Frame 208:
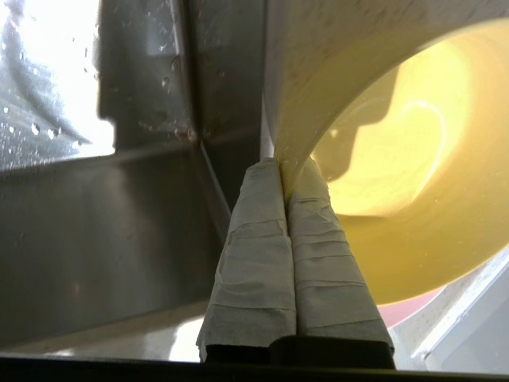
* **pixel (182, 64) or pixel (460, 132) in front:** pixel (460, 132)
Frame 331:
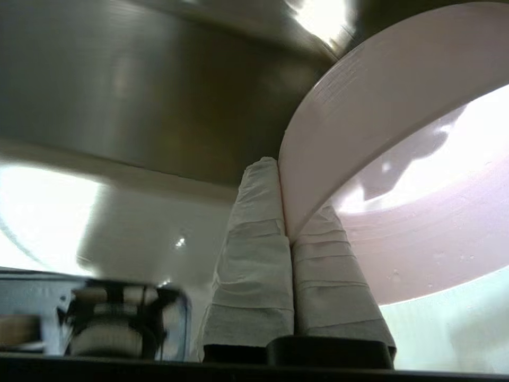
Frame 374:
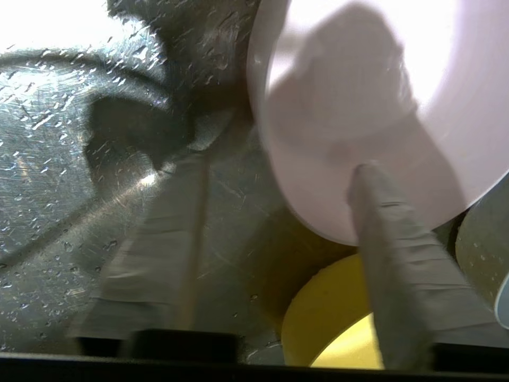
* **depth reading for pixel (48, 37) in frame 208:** 0.312 m
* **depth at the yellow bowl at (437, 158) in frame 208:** 0.196 m
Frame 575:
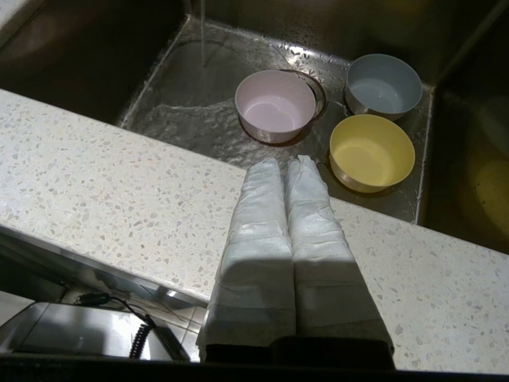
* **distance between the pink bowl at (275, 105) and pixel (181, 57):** 0.204 m
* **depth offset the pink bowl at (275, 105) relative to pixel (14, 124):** 0.303 m
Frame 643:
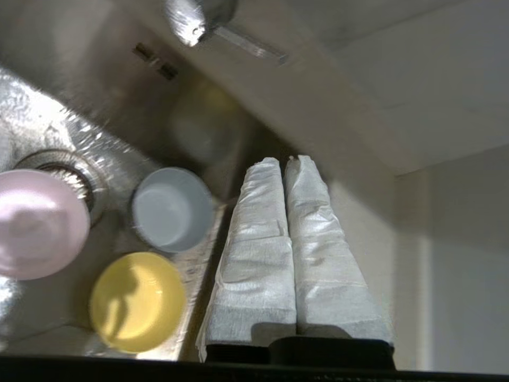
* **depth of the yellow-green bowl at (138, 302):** 0.463 m
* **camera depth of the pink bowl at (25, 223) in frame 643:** 0.401 m
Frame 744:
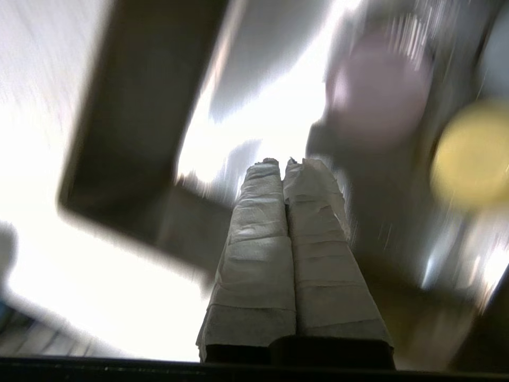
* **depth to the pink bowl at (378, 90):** 0.451 m
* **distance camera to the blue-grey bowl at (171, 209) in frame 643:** 0.536 m
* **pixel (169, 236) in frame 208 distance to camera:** 0.336 m
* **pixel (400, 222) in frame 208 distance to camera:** 0.204 m
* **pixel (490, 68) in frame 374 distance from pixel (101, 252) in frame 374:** 0.192 m
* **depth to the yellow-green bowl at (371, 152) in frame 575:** 0.529 m
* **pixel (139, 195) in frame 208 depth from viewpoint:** 0.365 m
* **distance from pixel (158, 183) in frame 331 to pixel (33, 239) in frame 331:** 0.081 m
